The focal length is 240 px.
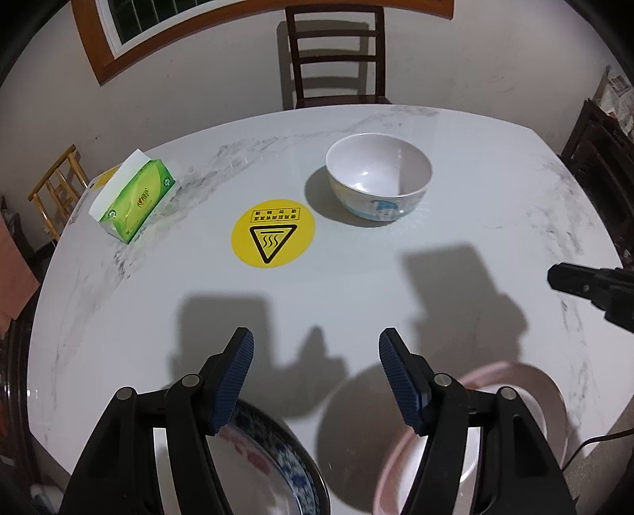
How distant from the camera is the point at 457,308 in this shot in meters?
0.208

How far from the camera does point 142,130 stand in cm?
78.8

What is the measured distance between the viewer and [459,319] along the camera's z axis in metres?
0.203

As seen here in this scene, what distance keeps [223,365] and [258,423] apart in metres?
0.108

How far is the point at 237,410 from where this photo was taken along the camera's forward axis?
0.160m

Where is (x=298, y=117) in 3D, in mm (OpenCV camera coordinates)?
(-33, -297, 408)

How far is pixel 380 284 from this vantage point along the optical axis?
0.229 metres

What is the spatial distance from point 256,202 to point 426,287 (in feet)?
0.738

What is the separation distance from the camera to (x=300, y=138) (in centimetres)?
36.5

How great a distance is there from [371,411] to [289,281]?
0.144 meters

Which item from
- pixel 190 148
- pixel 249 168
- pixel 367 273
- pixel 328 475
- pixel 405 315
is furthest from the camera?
pixel 190 148

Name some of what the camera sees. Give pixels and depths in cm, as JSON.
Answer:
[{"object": "white bowl", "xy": [378, 180], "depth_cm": 29.4}]

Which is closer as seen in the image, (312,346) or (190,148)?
(312,346)

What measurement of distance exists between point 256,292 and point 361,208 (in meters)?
0.131

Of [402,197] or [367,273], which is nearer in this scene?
[402,197]

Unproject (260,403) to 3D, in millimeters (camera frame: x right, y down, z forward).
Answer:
(-48, 116, 184)

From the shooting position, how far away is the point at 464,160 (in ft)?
1.036

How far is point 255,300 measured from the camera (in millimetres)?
233
